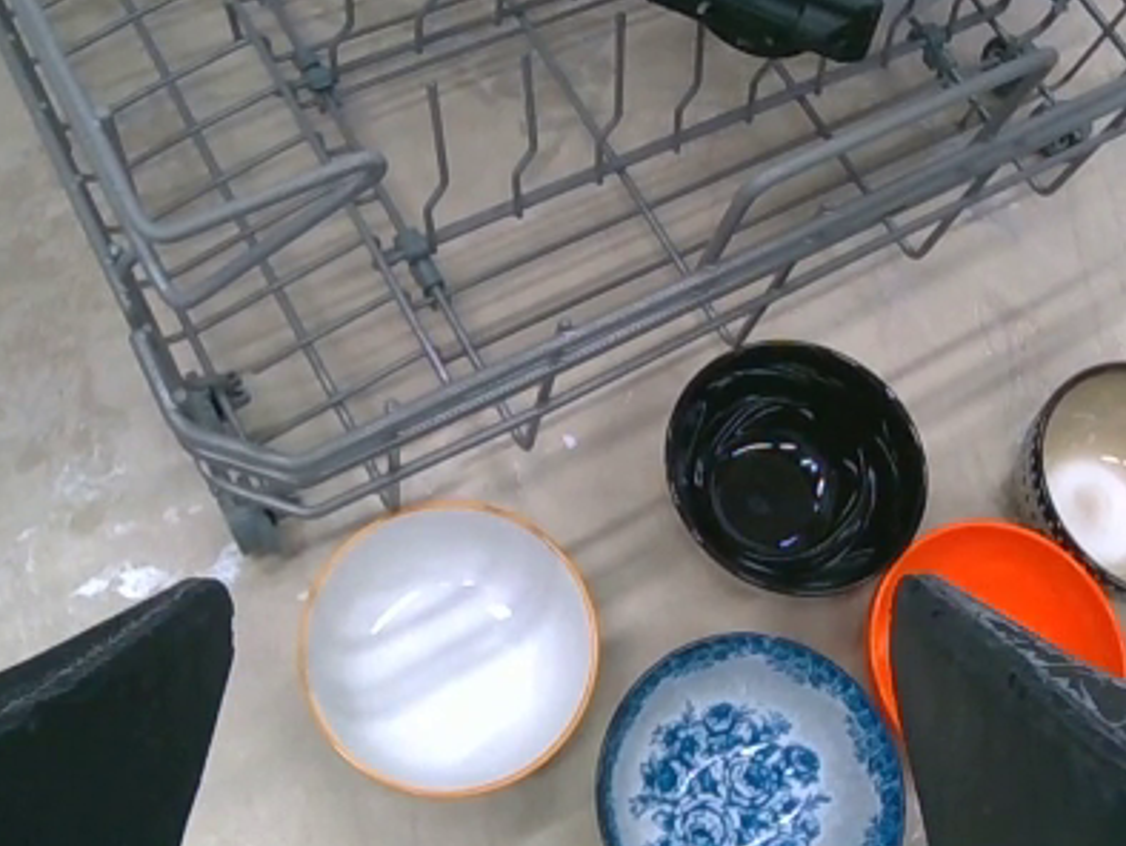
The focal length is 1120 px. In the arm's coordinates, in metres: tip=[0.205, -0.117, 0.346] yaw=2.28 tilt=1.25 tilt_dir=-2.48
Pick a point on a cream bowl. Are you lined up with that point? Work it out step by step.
Cream bowl: pixel (450, 647)
Spot straight below the gripper: (475, 793)
Gap right in the picture ~ -0.012 m
Gap up in the picture ~ 0.061 m
Picture right, in the arm's axes = (cos(yaw), sin(yaw)) = (cos(2.28), sin(2.28)) = (-0.651, 0.759)
Picture up, in the arm's axes = (-sin(yaw), cos(yaw)) = (-0.759, -0.651)
Move = gap right * picture right + gap up * picture up = -0.012 * (-0.651, 0.759) + 0.061 * (-0.759, -0.651) = (-0.038, -0.049) m
New position = tip + move = (0.205, -0.117) + (-0.038, -0.049) = (0.167, -0.166) m
Distance to move = sqrt((-0.038)**2 + (-0.049)**2) = 0.062 m
Lined up (within 0.02 m)? 0.062 >= 0.02, so no
